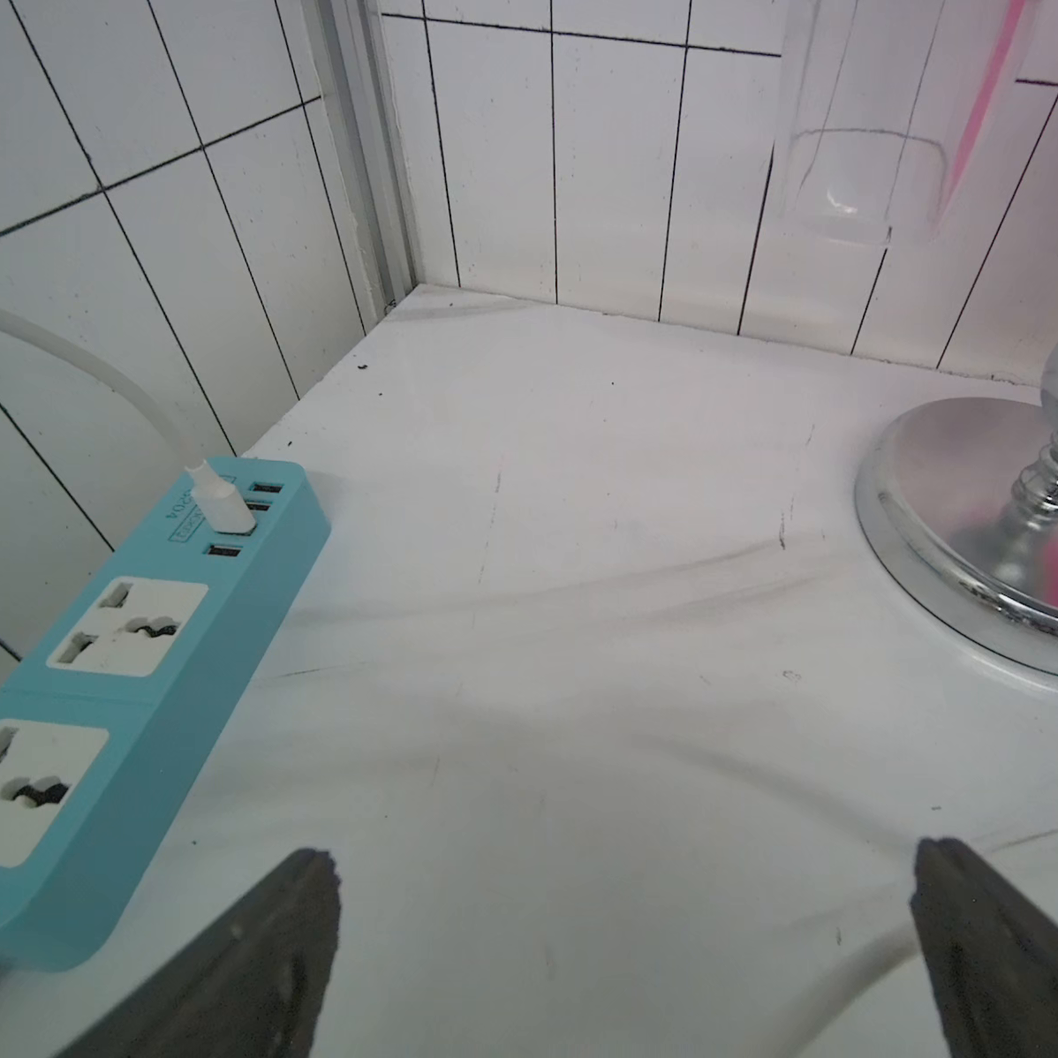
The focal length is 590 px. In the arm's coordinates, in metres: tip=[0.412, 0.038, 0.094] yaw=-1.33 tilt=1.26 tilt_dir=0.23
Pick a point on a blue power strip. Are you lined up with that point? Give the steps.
Blue power strip: pixel (1, 868)
Going straight down, the gripper lands at: (576, 980)
Error right in the picture ~ -0.139 m
Error up in the picture ~ 0.013 m
Picture right, in the arm's axes = (cos(yaw), sin(yaw)) = (cos(-1.33), sin(-1.33)) = (0.238, -0.971)
Picture up, in the arm's axes = (-sin(yaw), cos(yaw)) = (0.971, 0.238)
Move = error right * picture right + error up * picture up = -0.139 * (0.238, -0.971) + 0.013 * (0.971, 0.238) = (-0.020, 0.138) m
Goal = tip + move = (0.412, 0.038) + (-0.020, 0.138) = (0.392, 0.176) m
Length of the move = sqrt((-0.020)**2 + 0.138**2) = 0.139 m
Lined up (within 0.02 m)? 0.139 >= 0.02, so no
